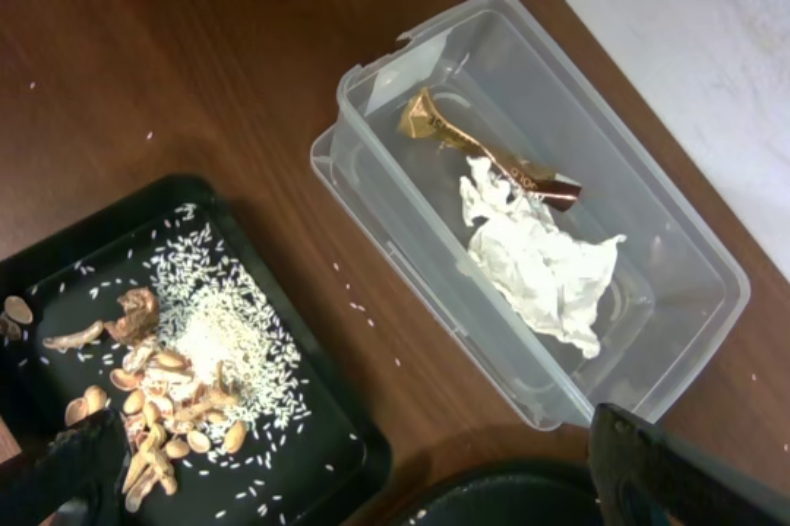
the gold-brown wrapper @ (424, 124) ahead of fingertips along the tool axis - 366mm
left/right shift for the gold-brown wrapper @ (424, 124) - Right 55mm
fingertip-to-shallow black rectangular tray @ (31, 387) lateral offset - Left 229mm
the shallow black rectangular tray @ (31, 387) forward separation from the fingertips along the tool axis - 183mm
